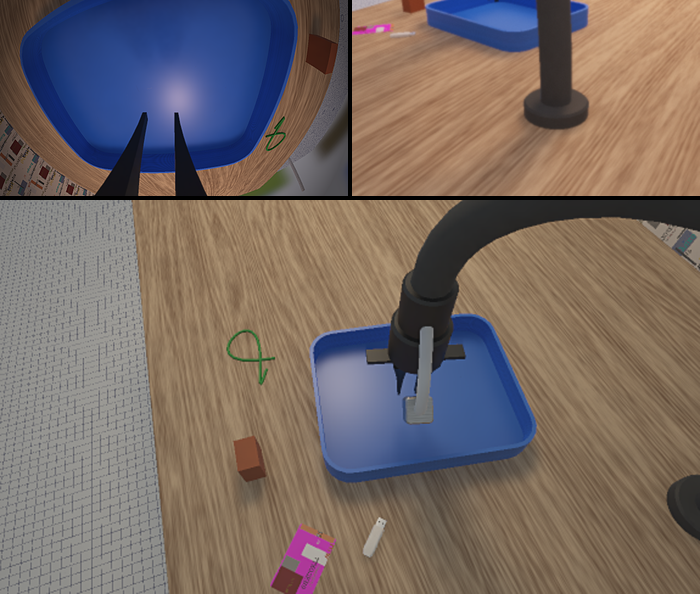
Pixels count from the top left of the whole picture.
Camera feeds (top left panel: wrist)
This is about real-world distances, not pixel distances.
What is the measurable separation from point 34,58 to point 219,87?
25.0cm

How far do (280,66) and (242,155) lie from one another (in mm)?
159

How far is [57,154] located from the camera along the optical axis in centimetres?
27.3

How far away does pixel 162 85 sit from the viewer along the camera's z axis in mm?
147

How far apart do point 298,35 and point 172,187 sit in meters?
0.502

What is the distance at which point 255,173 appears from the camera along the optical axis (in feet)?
1.211

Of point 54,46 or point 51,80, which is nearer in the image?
point 54,46

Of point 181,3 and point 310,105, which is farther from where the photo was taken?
point 310,105

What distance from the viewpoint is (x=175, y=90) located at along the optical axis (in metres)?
0.151

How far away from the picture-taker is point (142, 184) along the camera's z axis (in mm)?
354

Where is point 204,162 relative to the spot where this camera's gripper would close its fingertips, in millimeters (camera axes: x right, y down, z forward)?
(64, 99, 98)

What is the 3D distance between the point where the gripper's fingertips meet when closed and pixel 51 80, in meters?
0.178

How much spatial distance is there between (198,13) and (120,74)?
10.3 cm

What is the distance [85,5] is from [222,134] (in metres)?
0.247

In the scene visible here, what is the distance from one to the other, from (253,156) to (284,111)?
15.1 centimetres

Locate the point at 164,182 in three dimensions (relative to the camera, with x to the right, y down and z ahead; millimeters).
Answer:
(-29, 255, 336)

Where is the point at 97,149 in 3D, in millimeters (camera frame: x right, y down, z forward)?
(-159, 107, 226)

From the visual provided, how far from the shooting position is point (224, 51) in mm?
125

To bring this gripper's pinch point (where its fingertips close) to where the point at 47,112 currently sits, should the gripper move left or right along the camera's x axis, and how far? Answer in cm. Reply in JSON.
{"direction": "left", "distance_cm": 16.9}

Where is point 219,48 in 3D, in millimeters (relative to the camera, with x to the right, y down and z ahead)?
(48, -52, 123)

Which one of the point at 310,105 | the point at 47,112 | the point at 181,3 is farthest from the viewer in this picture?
the point at 310,105

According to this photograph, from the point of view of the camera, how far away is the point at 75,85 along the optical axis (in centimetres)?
14.1

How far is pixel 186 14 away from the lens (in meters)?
0.104

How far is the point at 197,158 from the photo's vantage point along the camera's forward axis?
0.706ft

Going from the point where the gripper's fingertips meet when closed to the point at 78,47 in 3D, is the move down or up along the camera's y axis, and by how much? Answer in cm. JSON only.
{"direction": "up", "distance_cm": 7.3}

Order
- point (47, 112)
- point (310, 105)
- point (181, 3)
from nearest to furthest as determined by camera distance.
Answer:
point (181, 3)
point (47, 112)
point (310, 105)

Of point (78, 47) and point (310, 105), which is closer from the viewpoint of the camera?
point (78, 47)
